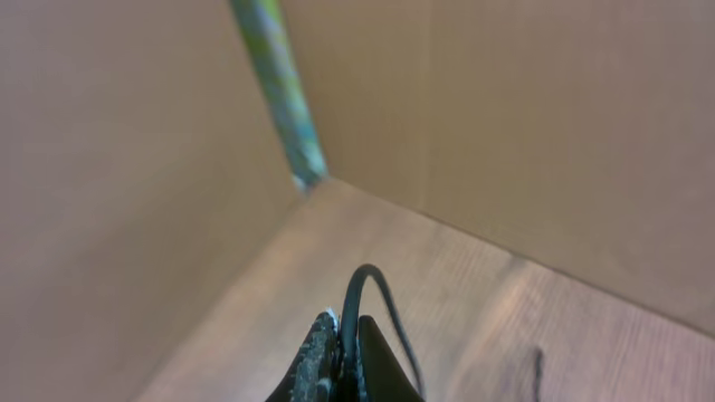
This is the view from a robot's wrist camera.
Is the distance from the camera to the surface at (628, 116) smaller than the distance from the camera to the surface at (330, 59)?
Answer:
yes
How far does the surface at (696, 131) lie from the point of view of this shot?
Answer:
about 294 mm
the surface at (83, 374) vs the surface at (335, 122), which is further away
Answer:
the surface at (335, 122)
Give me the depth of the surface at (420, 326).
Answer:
about 532 mm
